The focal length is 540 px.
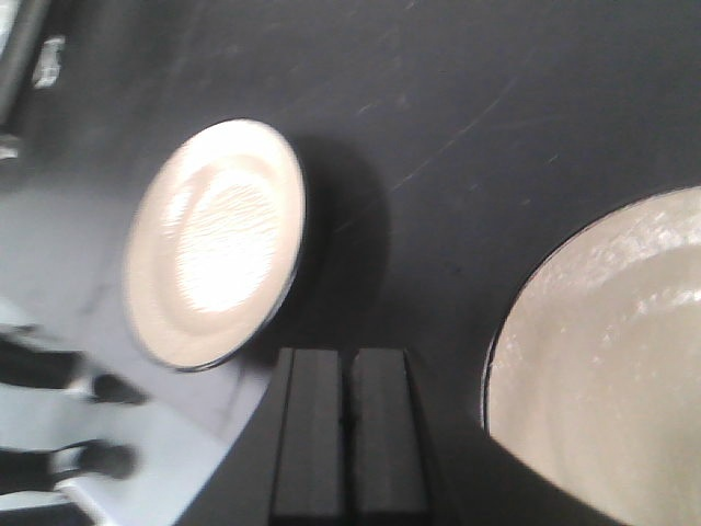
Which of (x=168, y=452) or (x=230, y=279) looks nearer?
(x=230, y=279)

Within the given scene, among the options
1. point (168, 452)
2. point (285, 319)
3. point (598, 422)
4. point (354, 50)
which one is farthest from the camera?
point (168, 452)

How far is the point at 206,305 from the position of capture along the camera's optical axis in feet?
1.51

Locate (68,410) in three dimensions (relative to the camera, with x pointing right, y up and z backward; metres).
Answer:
(-0.979, -0.569, -1.907)

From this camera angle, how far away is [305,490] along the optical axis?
0.08m

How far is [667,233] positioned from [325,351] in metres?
0.23

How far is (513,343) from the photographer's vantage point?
296 mm

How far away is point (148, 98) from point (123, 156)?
0.08 m

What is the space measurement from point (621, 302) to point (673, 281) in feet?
0.08

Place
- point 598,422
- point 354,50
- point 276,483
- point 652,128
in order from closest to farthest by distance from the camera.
point 276,483 → point 598,422 → point 652,128 → point 354,50

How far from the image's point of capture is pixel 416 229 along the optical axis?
40.1 cm

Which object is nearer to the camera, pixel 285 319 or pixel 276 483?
pixel 276 483

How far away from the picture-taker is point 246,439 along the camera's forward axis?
0.09 m

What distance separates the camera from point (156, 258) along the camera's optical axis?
0.50 metres

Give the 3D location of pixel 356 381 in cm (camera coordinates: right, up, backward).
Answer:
(0.1, -2.6, -10.4)

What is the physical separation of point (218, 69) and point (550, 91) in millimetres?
382

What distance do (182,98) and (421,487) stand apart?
0.63 meters

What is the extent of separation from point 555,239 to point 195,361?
273mm

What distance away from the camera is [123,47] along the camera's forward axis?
2.478ft

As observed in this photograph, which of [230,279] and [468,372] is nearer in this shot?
[468,372]

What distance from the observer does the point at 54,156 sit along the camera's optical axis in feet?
2.56

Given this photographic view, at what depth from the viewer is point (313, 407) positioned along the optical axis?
0.10m

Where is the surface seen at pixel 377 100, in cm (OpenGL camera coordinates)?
(2.3, 12.4, -46.2)
